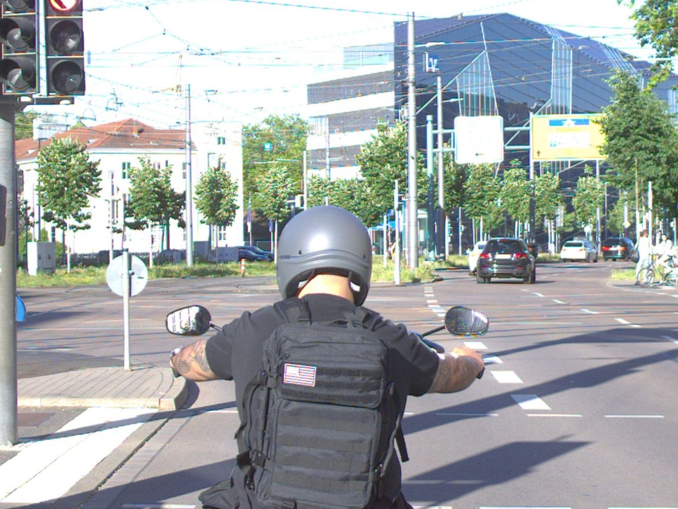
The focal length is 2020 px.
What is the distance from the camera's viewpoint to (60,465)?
13.1m

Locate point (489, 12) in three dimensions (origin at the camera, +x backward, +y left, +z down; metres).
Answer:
(-36.46, -2.72, -4.33)

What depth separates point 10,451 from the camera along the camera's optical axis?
13.8 m

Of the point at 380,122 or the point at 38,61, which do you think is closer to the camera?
the point at 38,61

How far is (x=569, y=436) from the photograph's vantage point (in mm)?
15465

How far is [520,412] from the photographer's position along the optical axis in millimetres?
17439

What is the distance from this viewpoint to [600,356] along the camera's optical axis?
24660 mm

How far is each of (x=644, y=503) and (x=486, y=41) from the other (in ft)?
106

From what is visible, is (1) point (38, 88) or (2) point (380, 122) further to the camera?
(2) point (380, 122)

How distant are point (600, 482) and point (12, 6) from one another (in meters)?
5.13

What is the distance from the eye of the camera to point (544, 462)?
13613 mm

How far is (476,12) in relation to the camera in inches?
1432

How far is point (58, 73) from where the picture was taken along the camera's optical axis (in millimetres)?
13809

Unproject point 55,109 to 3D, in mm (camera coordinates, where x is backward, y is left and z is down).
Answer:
(-14049, 1959, -997)

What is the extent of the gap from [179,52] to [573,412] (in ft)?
91.6

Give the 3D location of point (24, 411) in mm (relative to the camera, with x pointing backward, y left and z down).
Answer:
(-14094, 2182, 1080)

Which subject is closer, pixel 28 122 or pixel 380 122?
pixel 28 122

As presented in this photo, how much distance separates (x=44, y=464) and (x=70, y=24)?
2.97 meters

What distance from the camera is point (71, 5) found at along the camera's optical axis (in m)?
13.8

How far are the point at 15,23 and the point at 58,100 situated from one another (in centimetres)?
64

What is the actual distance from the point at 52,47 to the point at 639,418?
6261 millimetres
